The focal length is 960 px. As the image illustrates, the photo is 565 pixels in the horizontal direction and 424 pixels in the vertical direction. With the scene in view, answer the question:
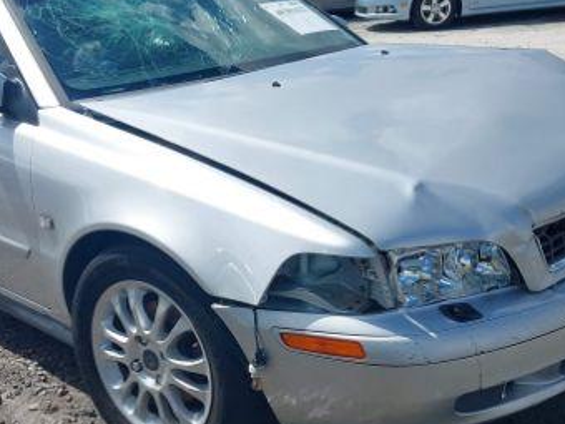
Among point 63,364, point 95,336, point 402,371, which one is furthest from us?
point 63,364

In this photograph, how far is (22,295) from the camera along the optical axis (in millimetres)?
3631

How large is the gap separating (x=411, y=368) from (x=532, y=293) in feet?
1.47

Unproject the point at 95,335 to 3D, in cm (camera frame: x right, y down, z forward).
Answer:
(-64, 42, 326)

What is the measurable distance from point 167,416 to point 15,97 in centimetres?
125

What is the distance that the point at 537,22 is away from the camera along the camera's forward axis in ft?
48.3

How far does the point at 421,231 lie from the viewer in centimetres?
260

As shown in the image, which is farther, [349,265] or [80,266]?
[80,266]

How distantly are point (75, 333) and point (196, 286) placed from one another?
69cm

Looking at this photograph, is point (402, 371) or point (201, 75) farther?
point (201, 75)

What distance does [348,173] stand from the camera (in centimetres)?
274

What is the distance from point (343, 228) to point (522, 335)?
0.57 meters

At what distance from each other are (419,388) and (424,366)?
7 centimetres

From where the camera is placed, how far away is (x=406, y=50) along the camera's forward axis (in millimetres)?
4165

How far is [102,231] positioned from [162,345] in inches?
16.6

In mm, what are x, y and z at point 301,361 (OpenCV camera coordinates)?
(52, 413, 2659)

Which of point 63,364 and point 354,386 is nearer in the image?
point 354,386

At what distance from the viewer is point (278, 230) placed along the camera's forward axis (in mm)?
2628

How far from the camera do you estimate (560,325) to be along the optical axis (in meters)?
2.72

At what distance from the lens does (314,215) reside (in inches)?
104

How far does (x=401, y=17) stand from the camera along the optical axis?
14868 millimetres

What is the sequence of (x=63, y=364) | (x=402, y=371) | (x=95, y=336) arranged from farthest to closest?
(x=63, y=364), (x=95, y=336), (x=402, y=371)

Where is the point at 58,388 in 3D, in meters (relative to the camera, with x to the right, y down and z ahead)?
(-0.89, 0.70, 3.79)
